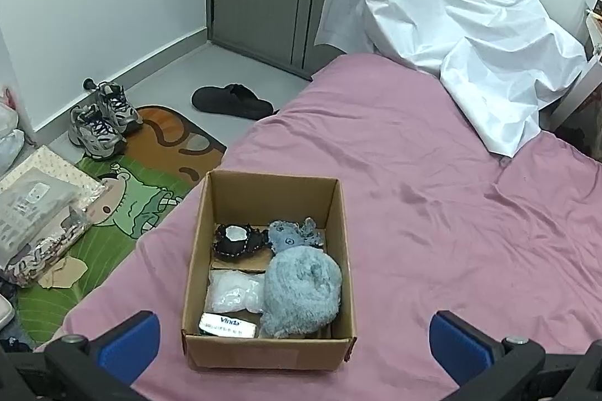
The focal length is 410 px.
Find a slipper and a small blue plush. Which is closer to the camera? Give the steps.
Slipper: pixel (234, 100), depth ~ 129.7 cm
Small blue plush: pixel (292, 234), depth ~ 47.4 cm
Comparison: 47.4 < 129.7
Answer: small blue plush
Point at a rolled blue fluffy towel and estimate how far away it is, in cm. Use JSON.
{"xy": [300, 289], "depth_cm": 36.1}
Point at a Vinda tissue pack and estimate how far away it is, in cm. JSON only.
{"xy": [227, 324], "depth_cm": 34.8}
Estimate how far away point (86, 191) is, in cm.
103.3
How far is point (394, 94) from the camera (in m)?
0.710
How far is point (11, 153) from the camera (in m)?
1.058
